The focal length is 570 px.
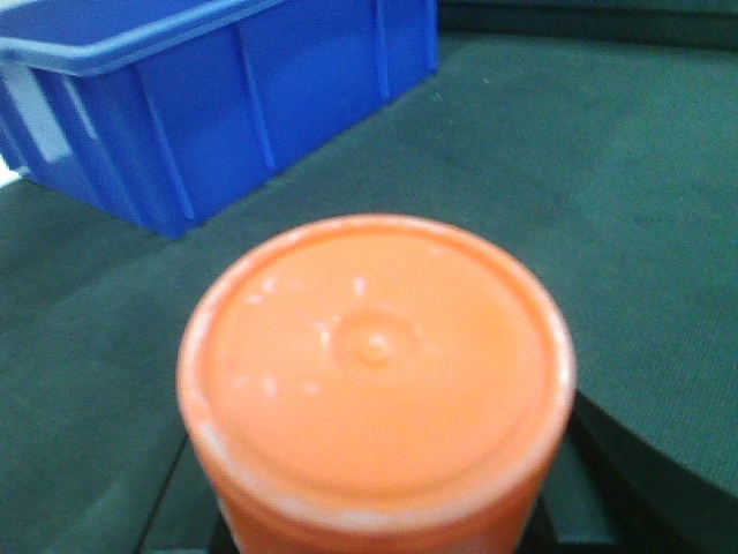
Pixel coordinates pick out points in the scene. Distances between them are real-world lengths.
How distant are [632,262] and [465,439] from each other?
1.256 feet

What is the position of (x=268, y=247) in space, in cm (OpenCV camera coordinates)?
(-1.6, -0.2, 9.0)

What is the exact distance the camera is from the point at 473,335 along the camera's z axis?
7.9 cm

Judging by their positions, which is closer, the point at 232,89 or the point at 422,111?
the point at 232,89

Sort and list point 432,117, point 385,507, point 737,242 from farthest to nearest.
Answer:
point 432,117 → point 737,242 → point 385,507

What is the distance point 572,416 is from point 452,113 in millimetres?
590

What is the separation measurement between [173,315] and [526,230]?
0.926 ft

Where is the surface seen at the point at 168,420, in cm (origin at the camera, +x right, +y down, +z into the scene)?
(-12.1, 9.9, 34.8)

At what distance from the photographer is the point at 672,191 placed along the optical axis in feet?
1.547

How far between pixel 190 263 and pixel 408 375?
43.9cm

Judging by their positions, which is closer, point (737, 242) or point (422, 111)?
point (737, 242)

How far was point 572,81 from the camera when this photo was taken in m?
0.674

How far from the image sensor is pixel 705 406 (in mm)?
308

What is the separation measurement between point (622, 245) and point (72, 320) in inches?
16.62

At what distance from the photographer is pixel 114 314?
0.444 meters

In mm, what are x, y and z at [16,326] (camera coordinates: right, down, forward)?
(-274, 54, 448)

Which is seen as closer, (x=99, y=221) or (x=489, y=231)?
(x=489, y=231)

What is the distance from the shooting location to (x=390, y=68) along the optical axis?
0.674 m

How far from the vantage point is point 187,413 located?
0.234 ft

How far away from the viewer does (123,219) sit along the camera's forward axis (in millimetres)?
555

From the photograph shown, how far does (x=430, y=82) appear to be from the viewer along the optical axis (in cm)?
73.6

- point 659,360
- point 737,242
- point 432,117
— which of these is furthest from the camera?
point 432,117
